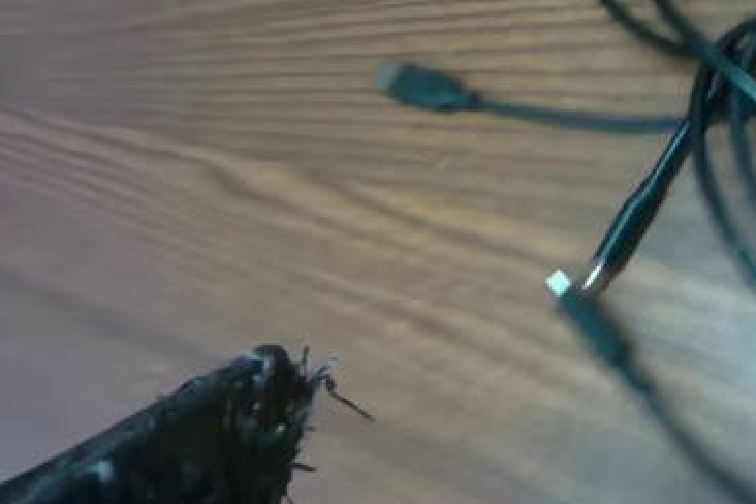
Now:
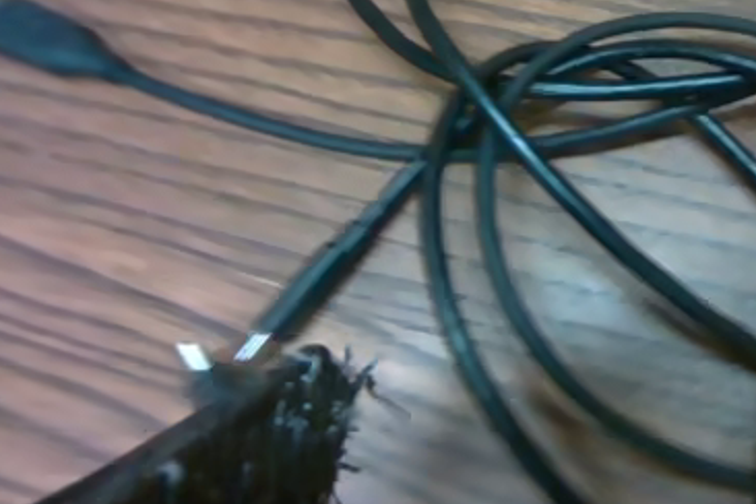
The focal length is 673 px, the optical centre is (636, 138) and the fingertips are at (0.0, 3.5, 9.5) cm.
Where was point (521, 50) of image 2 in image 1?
[747, 25]
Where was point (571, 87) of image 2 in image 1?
out of view
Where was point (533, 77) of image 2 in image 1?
out of view
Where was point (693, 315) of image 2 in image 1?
out of view
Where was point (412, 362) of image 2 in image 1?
[708, 282]
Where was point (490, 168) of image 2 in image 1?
[741, 125]
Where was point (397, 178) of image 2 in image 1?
[671, 145]
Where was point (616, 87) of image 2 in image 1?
out of view
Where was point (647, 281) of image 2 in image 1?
out of view
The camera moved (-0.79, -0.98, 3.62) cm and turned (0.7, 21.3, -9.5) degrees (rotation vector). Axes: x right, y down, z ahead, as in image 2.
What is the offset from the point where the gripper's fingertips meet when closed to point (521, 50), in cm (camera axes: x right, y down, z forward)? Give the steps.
Same point in image 1: (747, 25)
Lens distortion: small
Corrected for the turn = (747, 25) rotated by (-0.7, -21.3, 9.5) degrees = (512, 32)
Parallax in y = 32 − 50 = -18 px
Pixels from centre = 32 − 138 = -106 px
Depth = (focal length × move down − pixels from centre × move ahead) / parallax = (673 × (-0.98) − (-106) × 3.62) / (-18) = (-659.54 − (-383.72)) / (-18) = -275.82 / (-18) = 15.3 cm
Right of the camera = (x − centre x) × depth / focal length = (521 − 636) × 15.3 / 673 = -2.6 cm
Down from the camera = (y − centre y) × depth / focal length = (50 − 138) × 15.3 / 673 = -2.0 cm
From the fingertips = (right, down, depth) − fingertips = (-2.6, -2.0, 15.3) − (0.0, 3.5, 9.5) = (-2.6, -5.5, 5.8) cm
If I closed now, would that point be between the fingertips? no
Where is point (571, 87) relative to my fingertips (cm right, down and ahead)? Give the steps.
Same point in image 1: out of view, so can't triangulate
Estimated depth ≈ 15.7 cm
Right of the camera = (x − centre x) × depth / focal length = (571 − 636) × 15.7 / 673 = -1.5 cm
Down from the camera = (y − centre y) × depth / focal length = (87 − 138) × 15.7 / 673 = -1.2 cm
From the fingertips = (right, down, depth) − fingertips = (-1.5, -1.2, 15.7) − (0.0, 3.5, 9.5) = (-1.5, -4.7, 6.2) cm
If I closed now, would that point be between the fingertips? no
